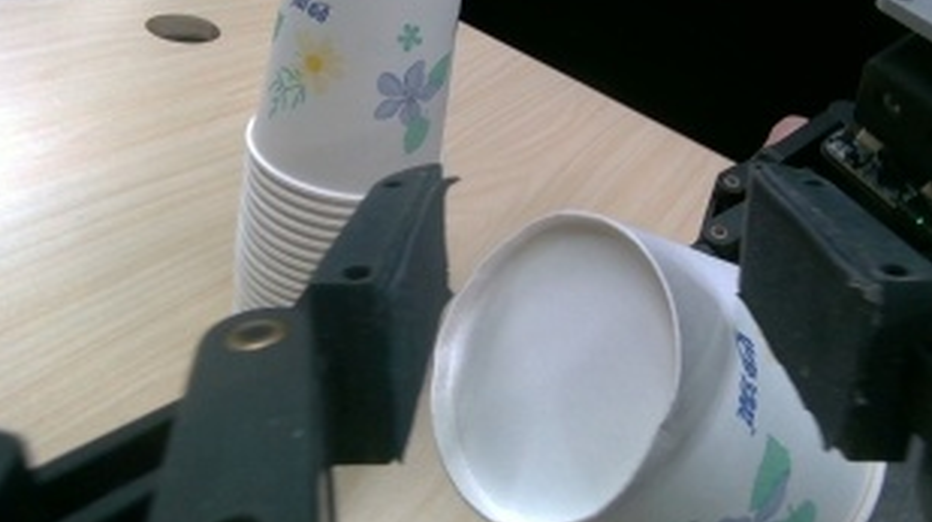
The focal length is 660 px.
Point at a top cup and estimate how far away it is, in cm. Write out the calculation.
Pixel: (348, 119)
Opposite edges: (276, 35), (447, 72)
Span in the image = sqrt((447 - 276)^2 + (72 - 35)^2) = 175 px
Real span ≈ 5.5 cm
Distance = focal length * real span / span in the image = 660 * 5.5 / 175 = 20.7 cm
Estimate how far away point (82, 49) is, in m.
0.423
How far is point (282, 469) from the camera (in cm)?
5.1
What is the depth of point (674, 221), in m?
0.471
